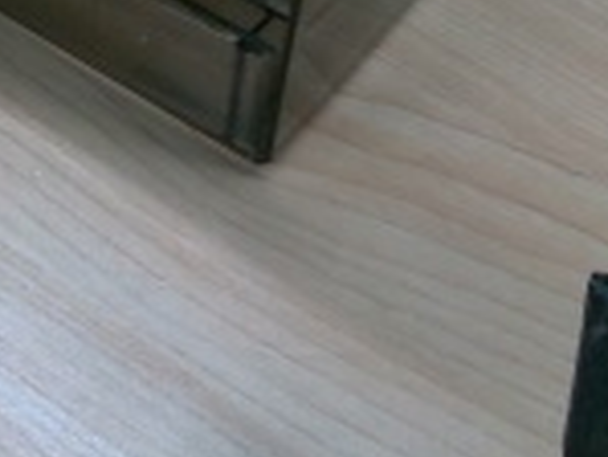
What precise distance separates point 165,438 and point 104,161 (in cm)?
6.0

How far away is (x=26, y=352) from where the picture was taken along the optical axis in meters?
0.154

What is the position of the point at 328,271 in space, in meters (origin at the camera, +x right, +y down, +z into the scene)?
(0.004, 0.008, 0.173)

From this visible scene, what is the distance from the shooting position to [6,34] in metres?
0.194

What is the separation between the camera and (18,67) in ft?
0.620

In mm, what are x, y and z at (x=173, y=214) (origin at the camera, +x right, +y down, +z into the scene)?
(-26, -3, 175)

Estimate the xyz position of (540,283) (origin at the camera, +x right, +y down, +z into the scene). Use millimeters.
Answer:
(45, 11, 178)

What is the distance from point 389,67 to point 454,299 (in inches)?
2.32

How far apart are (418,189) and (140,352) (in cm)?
6.7

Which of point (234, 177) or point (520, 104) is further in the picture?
point (520, 104)

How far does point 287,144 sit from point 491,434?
0.071 m

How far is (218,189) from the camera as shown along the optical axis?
17.9cm

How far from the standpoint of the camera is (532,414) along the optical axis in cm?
16.3

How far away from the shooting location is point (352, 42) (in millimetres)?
188

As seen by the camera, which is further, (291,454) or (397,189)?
(397,189)

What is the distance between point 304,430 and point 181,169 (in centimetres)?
6.0

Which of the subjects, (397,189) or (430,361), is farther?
(397,189)

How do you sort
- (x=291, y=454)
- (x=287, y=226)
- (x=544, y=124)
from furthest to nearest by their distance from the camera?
(x=544, y=124), (x=287, y=226), (x=291, y=454)

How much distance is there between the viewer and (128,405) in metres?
0.152

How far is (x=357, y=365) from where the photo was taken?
163mm

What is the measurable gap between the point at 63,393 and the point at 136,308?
21mm

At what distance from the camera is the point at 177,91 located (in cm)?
17.9

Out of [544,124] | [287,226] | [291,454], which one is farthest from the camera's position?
[544,124]
